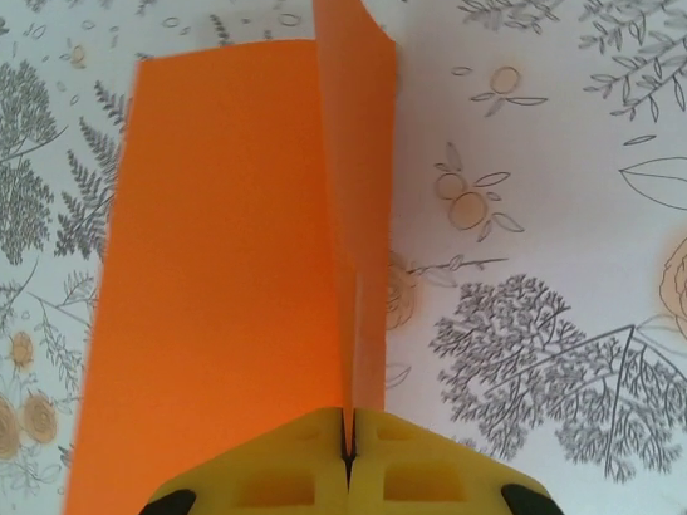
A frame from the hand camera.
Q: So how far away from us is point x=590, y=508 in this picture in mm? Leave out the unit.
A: 153
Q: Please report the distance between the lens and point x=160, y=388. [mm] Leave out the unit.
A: 205
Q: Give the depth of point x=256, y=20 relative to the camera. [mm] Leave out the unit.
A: 189
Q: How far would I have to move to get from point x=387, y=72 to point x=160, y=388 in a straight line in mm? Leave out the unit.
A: 154
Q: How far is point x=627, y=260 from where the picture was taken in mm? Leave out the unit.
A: 144
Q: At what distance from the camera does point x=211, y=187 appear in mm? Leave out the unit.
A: 195
